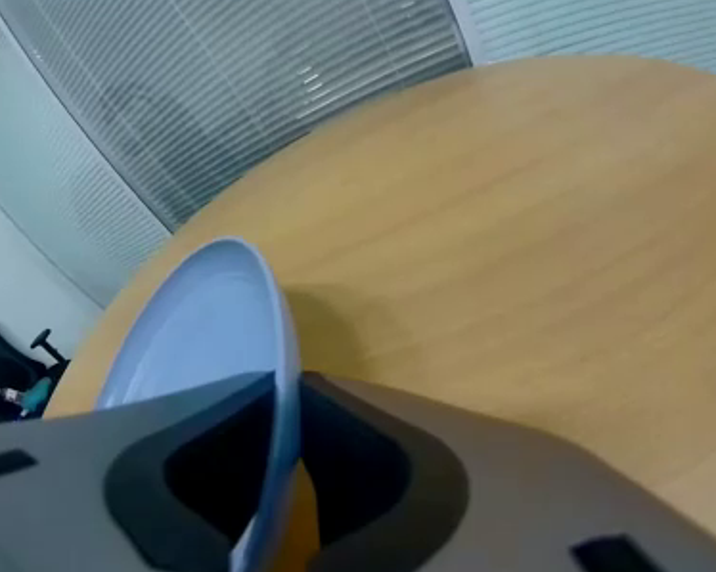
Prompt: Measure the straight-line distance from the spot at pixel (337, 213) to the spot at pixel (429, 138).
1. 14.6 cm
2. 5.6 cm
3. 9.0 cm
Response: 1

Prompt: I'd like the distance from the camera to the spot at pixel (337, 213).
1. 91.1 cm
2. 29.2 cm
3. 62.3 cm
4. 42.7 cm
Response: 2

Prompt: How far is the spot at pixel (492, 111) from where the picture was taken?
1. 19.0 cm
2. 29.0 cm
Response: 2

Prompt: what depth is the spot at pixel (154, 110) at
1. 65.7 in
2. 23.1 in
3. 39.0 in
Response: 2

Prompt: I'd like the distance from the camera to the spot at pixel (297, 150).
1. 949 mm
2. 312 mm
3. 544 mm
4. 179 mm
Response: 3

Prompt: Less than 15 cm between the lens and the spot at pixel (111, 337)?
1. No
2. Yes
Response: 1

